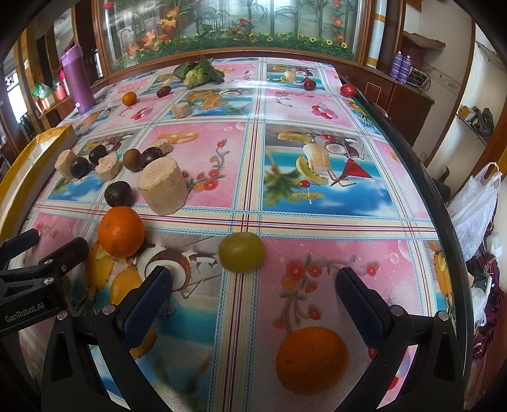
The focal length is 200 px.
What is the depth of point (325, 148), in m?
0.188
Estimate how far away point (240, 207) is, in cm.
14.2
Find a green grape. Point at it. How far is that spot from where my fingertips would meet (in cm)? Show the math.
Where the fingertips would meet: pixel (253, 265), depth ≈ 12.9 cm
Green grape: pixel (242, 252), depth ≈ 10.2 cm
Forward = object depth - fingertip depth = 10.2 - 12.9 = -2.7 cm
Right of the fingertips ≈ -0.6 cm
Down from the fingertips ≈ -1.5 cm
Straight-line distance = √(forward² + right² + down²) = √((-2.7)² + (-0.6)² + (-1.5)²) = 3.1 cm
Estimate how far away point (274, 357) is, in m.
0.082
